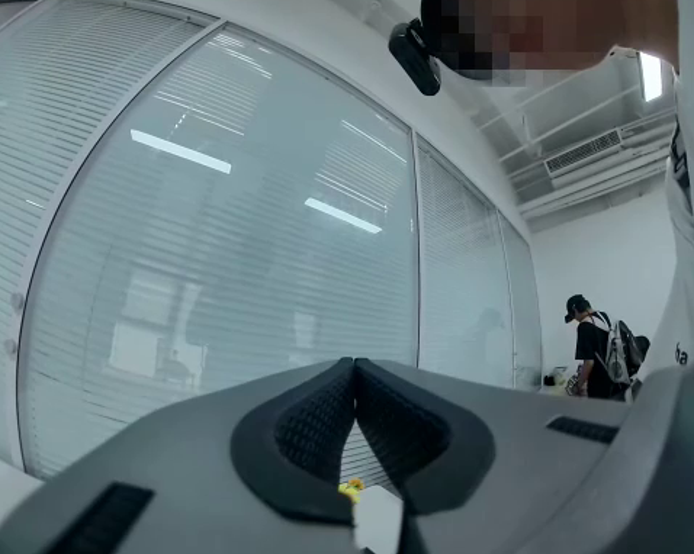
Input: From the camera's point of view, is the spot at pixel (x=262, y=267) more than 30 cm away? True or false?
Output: True
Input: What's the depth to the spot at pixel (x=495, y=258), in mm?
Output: 1298
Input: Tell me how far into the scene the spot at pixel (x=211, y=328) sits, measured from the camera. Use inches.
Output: 16.6
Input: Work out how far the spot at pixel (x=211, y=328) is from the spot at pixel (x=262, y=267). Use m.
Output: 0.178
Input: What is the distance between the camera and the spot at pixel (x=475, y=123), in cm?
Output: 178.6
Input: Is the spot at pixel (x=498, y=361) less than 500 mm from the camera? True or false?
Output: False
